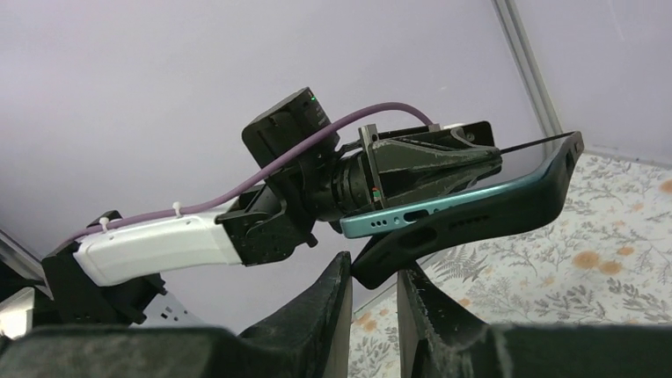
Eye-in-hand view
Question: In this image, how far are the gripper's fingertips from the phone at <384, 220>? I need it in inches.
Answer: 0.8 in

